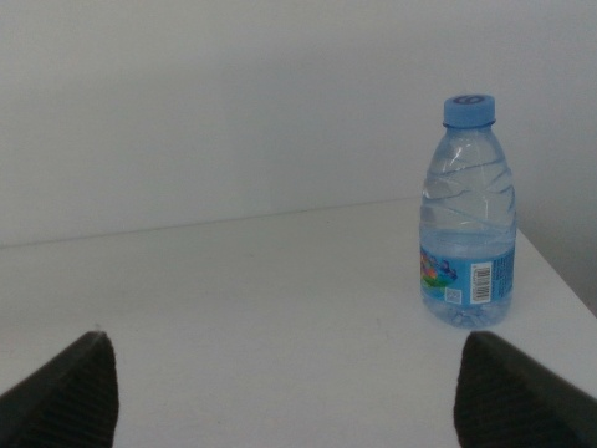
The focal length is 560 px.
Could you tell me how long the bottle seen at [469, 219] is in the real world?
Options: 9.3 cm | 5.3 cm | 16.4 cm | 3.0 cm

16.4 cm

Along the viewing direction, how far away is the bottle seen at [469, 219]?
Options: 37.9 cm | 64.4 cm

37.9 cm

